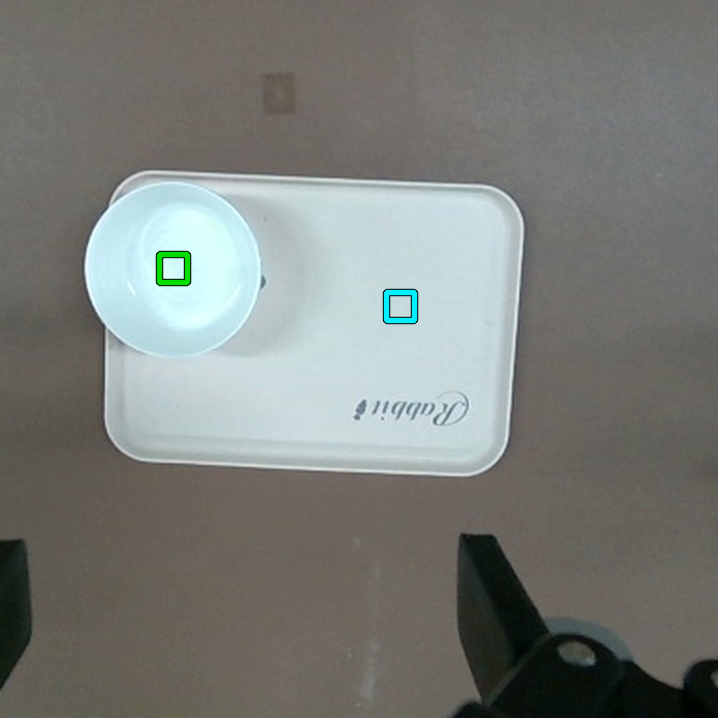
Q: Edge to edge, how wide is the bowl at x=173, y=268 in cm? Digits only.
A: 11.9
